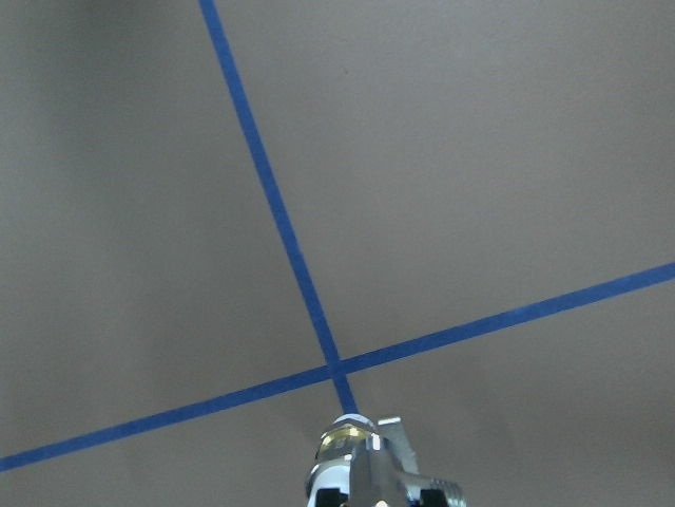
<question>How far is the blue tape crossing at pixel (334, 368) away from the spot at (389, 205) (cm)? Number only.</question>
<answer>11.6</answer>
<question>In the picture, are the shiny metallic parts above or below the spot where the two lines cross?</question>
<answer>Below</answer>
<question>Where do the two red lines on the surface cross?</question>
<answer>The lines are blue, not red.</answer>
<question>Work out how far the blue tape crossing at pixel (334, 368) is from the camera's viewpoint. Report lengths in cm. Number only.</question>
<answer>33.0</answer>
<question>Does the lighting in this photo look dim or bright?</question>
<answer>Dim</answer>
